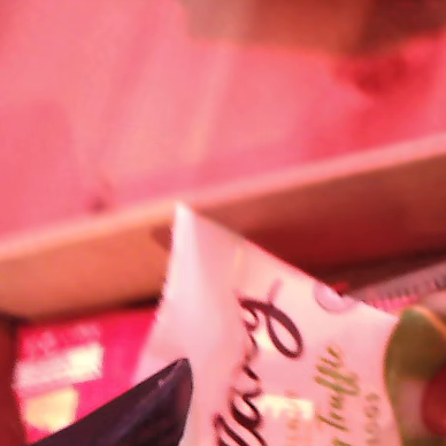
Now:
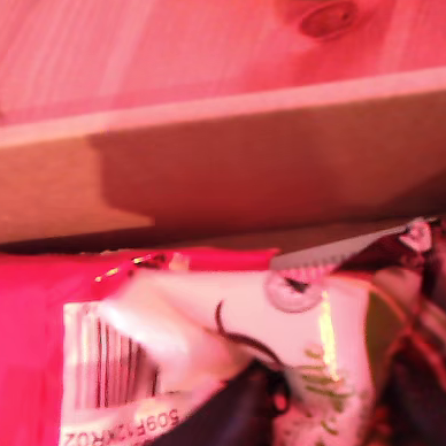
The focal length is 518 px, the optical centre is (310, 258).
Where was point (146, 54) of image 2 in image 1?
[223, 123]
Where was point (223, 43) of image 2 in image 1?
[289, 106]
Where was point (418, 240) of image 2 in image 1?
moved
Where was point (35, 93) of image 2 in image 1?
[133, 165]
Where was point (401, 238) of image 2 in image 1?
moved
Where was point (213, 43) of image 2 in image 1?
[280, 107]
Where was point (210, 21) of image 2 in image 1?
[277, 88]
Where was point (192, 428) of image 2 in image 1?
on the gripper
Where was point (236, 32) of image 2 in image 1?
[299, 96]
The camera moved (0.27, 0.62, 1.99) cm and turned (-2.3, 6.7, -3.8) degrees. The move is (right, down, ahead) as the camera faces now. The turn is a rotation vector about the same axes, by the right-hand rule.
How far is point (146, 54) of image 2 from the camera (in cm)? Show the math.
In image 1: (223, 123)
Lens distortion: small
Without the rotation = (223, 123) rotated by (2.3, -6.7, 3.8) degrees = (168, 89)
Parallax in y = 89 - 54 = 35 px
Pixels from centre = 89 - 258 = -169 px
Depth = (focal length * move down - pixels from centre * move ahead) / parallax = (518 * 0.62 - (-169) * 1.99) / 35 = (321.16 - (-336.31)) / 35 = 657.47 / 35 = 18.8 cm
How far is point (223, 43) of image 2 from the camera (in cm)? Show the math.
In image 1: (289, 106)
Lens distortion: small
Without the rotation = (289, 106) rotated by (2.3, -6.7, 3.8) degrees = (238, 78)
Parallax in y = 78 - 43 = 35 px
Pixels from centre = 78 - 258 = -180 px
Depth = (focal length * move down - pixels from centre * move ahead) / parallax = (518 * 0.62 - (-180) * 1.99) / 35 = (321.16 - (-358.2)) / 35 = 679.36 / 35 = 19.4 cm
